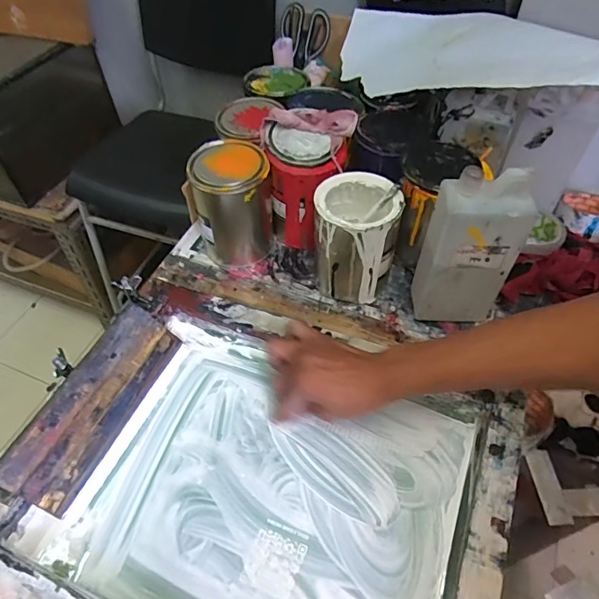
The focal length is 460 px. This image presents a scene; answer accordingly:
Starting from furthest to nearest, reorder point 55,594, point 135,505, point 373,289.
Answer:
point 373,289 > point 135,505 > point 55,594

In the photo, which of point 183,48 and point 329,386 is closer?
point 329,386

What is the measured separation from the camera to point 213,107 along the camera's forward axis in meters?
1.081

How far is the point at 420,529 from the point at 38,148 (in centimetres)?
108.3

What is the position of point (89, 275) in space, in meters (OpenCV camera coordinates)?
(-0.577, -0.067, 1.265)

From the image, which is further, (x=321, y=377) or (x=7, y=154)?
(x=7, y=154)

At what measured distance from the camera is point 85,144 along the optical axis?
3.763ft

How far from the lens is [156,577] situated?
42.9cm

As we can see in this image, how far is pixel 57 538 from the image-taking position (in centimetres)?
45.8

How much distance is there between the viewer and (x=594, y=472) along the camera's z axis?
0.500 meters

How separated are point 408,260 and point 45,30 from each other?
99.9 cm

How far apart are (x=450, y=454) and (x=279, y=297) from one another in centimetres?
30.2

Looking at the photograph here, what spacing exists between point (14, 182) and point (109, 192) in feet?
0.997

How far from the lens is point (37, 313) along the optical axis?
5.101 ft

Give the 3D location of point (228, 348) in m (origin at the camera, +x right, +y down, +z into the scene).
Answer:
(-0.091, 0.062, 0.585)

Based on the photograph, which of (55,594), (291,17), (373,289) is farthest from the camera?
(291,17)

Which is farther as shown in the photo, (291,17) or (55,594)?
(291,17)

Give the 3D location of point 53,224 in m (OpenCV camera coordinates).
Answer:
(-0.613, -0.186, 1.148)

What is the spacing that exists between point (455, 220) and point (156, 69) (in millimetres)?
850

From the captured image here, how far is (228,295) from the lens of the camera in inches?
26.09

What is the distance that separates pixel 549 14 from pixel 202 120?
2.429 feet

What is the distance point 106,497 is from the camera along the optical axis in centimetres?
48.2

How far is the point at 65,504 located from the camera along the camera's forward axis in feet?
1.506
